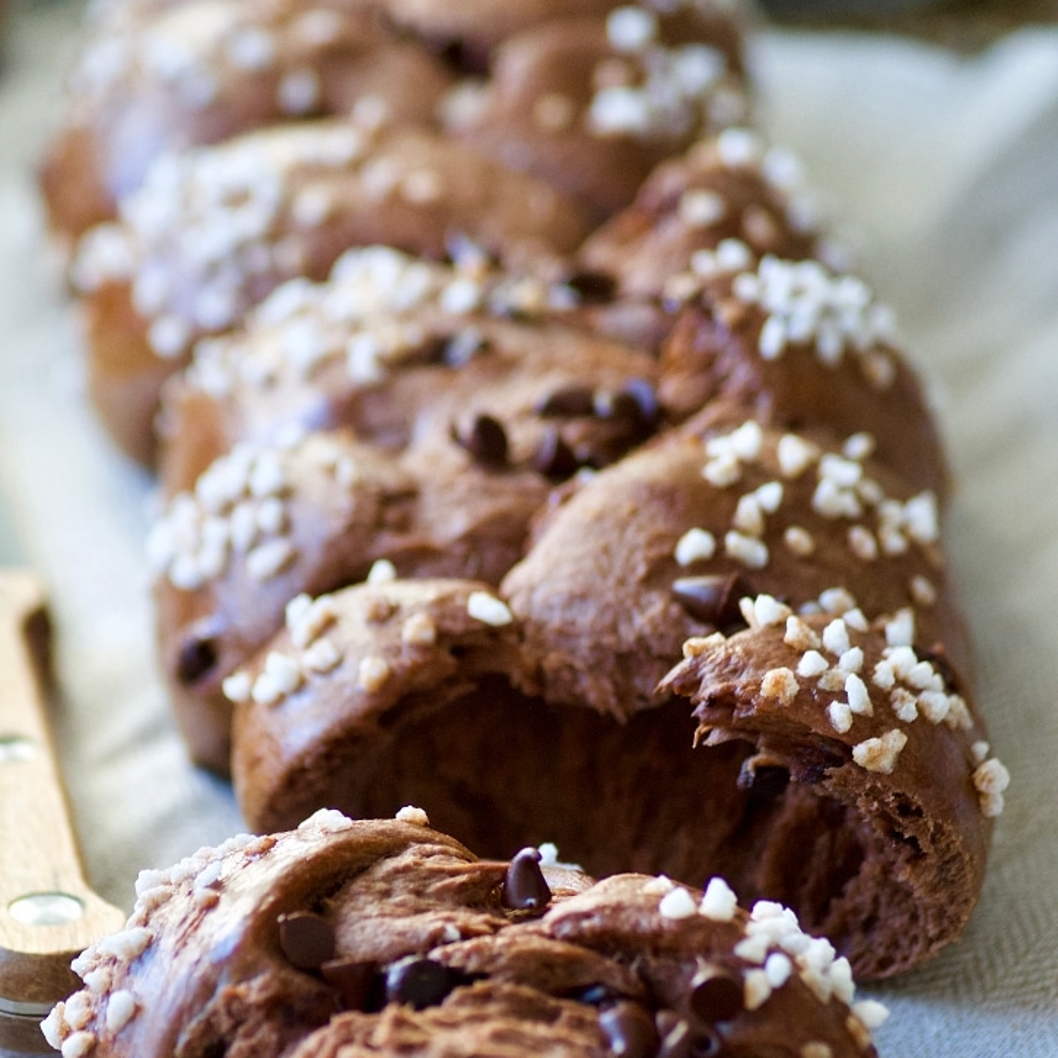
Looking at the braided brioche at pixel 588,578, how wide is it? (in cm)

Around 10.9 cm across.

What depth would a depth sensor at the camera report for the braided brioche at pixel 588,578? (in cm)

I'd say 39.7 cm.

